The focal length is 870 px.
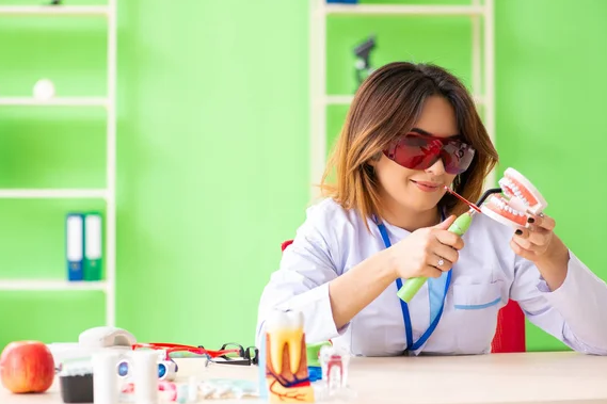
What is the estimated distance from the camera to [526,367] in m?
1.69

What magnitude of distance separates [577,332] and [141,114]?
2546 mm

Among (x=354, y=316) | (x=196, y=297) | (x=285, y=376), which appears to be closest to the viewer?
(x=285, y=376)

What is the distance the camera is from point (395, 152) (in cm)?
186

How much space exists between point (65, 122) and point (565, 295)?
2.70 meters

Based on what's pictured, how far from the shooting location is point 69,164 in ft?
12.8

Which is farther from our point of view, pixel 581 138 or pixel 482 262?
pixel 581 138

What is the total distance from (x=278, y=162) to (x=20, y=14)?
1.30 metres

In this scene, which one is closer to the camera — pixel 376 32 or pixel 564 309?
pixel 564 309

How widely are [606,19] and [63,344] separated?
3201 millimetres

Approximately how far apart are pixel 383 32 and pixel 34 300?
6.57 feet

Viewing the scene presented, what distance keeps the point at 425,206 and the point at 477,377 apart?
0.49 metres

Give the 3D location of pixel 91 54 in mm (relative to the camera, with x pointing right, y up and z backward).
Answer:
(-957, 663, -3916)

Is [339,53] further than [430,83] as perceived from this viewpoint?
Yes

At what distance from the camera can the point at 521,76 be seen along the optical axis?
4.05 m

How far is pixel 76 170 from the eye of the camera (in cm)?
391

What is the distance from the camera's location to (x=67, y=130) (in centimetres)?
391

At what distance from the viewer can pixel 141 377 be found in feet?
4.32

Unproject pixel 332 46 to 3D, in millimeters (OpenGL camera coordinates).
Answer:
(132, 715, -3991)

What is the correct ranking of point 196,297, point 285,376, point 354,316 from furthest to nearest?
point 196,297
point 354,316
point 285,376

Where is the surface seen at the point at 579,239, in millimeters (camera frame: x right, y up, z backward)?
(1293, -175, -4071)

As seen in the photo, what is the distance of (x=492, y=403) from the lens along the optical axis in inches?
51.9

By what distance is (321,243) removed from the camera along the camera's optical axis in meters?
1.98
